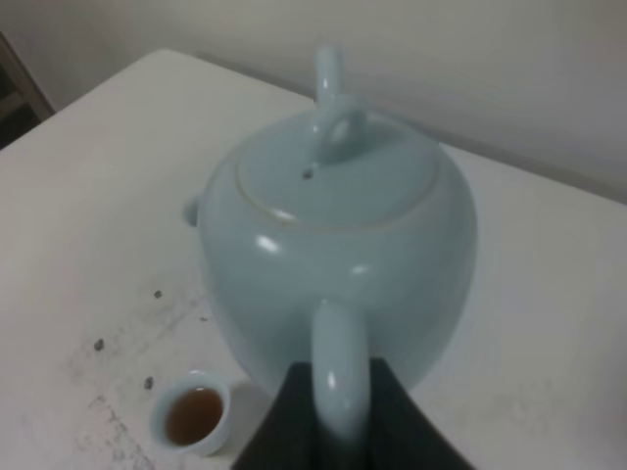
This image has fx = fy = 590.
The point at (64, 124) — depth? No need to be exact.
approx. 82 centimetres
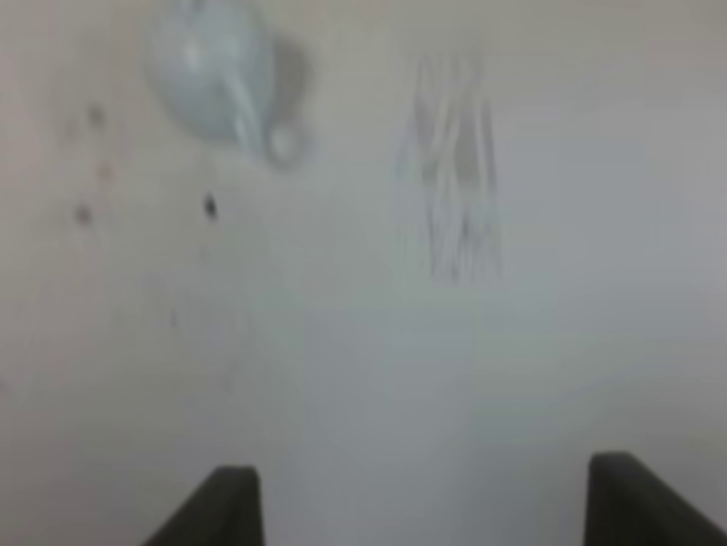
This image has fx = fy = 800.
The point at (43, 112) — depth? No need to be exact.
approx. 49 centimetres
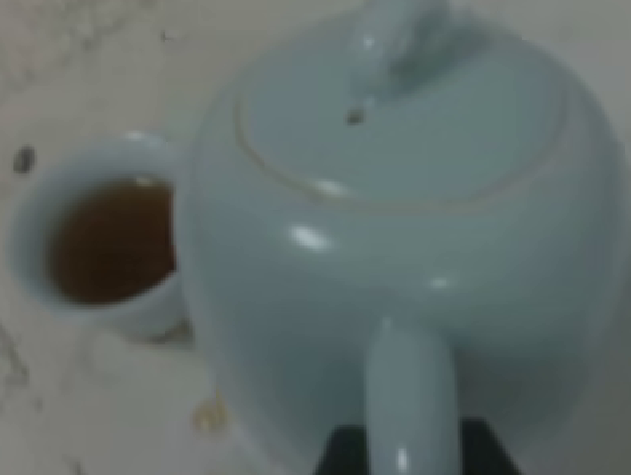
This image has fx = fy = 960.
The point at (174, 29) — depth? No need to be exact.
approx. 35 centimetres
